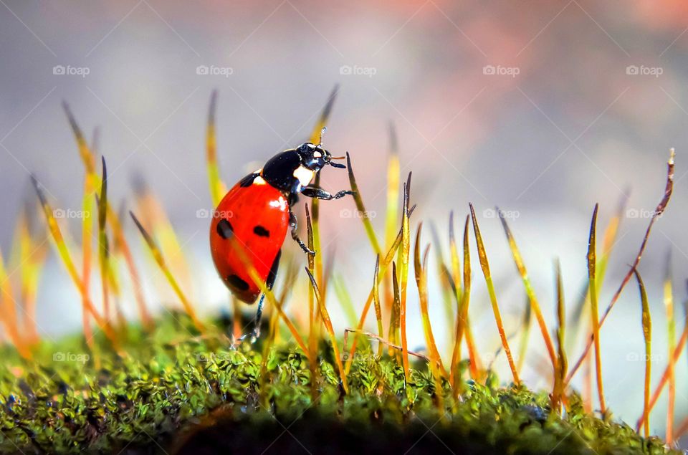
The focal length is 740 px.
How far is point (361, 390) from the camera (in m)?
0.031
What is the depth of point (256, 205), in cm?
4.3
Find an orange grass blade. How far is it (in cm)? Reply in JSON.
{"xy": [637, 260], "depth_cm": 3.2}
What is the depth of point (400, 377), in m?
0.032
